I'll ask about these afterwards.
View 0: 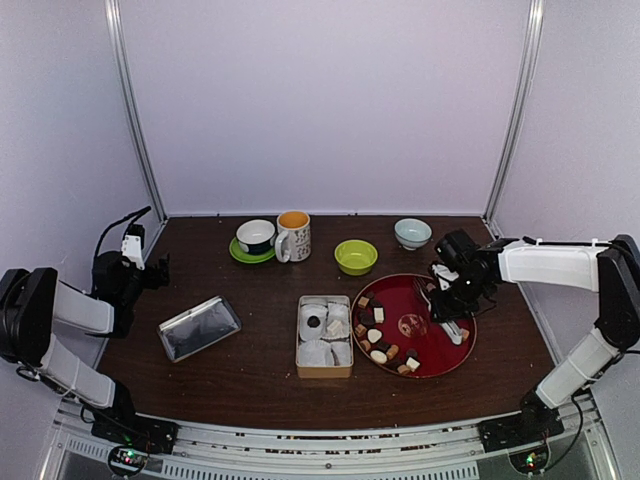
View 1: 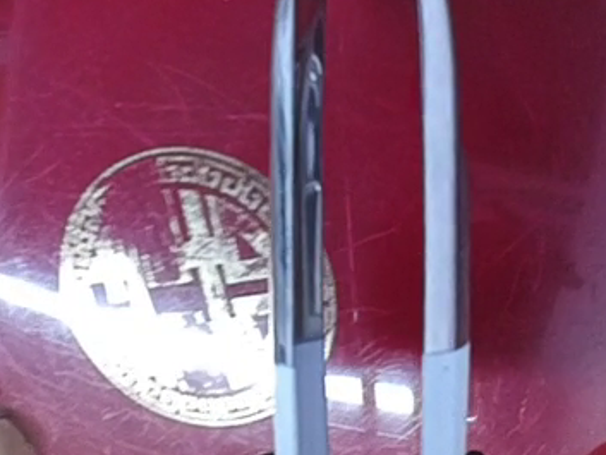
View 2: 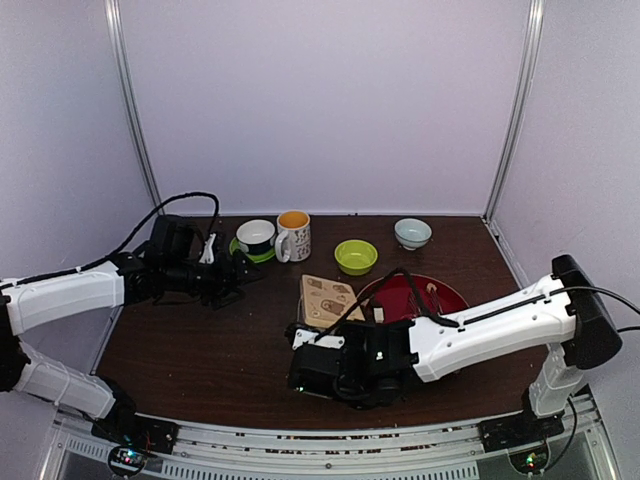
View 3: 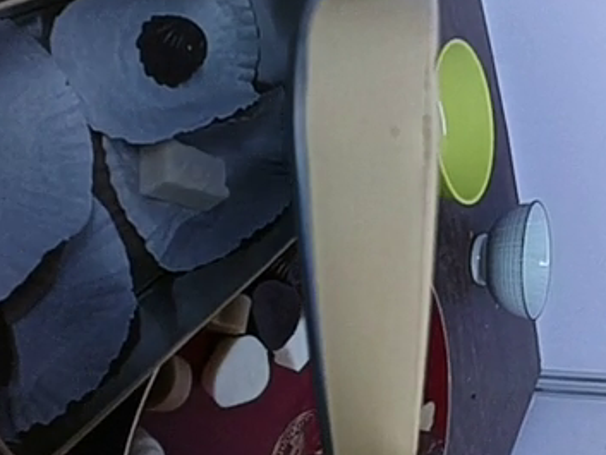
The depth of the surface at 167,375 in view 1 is 14.2 cm.
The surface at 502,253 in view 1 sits 12.0 cm from the camera.
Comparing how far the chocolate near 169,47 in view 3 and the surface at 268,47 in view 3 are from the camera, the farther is the surface at 268,47 in view 3.
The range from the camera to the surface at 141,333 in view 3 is 20.4 cm.
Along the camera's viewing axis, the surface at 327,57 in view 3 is 5.1 cm out.
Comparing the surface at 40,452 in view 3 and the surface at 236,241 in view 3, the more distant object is the surface at 236,241 in view 3.
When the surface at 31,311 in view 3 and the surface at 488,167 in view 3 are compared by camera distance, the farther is the surface at 488,167 in view 3.
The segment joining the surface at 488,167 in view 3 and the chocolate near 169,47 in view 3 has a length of 26.9 cm.
